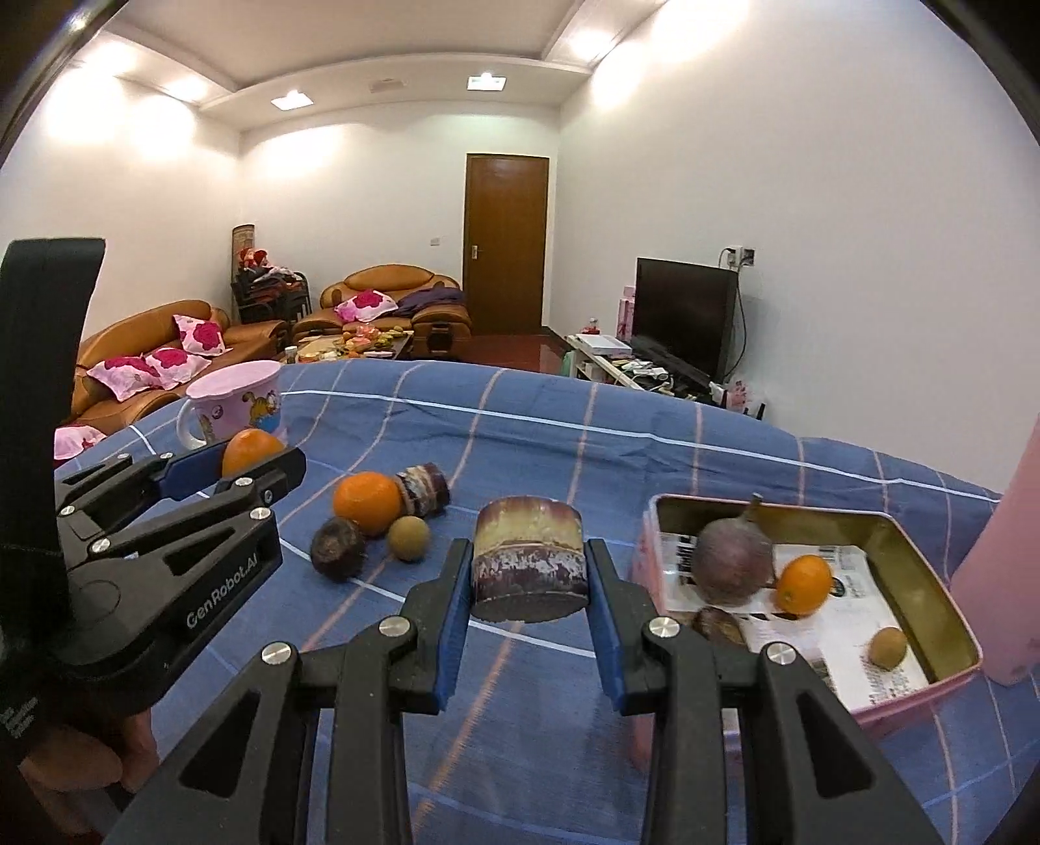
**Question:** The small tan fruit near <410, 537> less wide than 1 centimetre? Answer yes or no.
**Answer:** no

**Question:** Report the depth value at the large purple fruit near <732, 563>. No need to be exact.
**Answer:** 18 centimetres

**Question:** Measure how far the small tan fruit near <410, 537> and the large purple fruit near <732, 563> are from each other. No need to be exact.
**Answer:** 18 centimetres

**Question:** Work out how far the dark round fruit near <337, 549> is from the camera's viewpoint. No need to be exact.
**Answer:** 20 centimetres

